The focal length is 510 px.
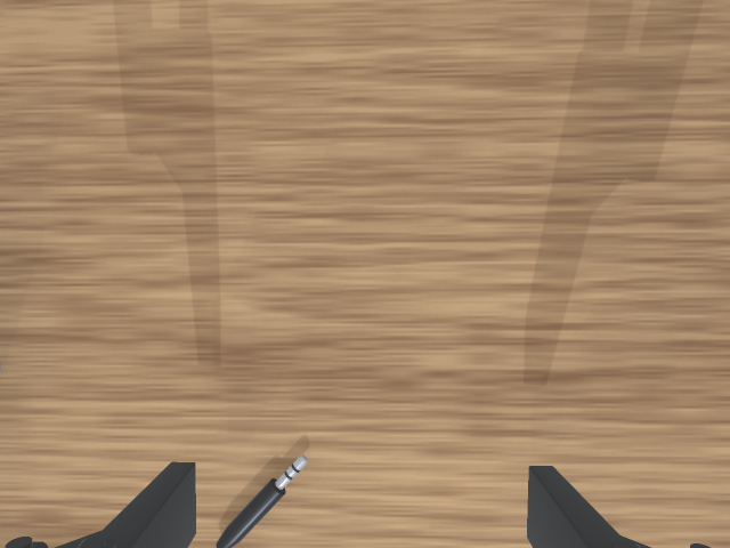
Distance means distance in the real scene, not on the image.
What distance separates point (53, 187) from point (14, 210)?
0.053 ft

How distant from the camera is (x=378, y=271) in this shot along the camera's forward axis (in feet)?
0.573

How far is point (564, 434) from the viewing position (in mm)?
176

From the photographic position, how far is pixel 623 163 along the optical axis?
0.559 ft

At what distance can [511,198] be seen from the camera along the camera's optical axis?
172 millimetres

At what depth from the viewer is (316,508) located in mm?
180

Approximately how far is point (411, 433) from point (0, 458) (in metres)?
0.147

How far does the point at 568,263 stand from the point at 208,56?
0.141 metres

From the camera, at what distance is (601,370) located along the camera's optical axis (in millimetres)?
174

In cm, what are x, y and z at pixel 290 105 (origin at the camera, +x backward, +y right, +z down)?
(-17.3, -2.5, -5.7)

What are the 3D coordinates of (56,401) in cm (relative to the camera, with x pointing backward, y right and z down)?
(-18.0, -11.0, 4.5)

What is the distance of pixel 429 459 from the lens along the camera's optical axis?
0.583ft

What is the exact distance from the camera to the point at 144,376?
179 millimetres

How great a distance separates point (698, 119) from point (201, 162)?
0.168m
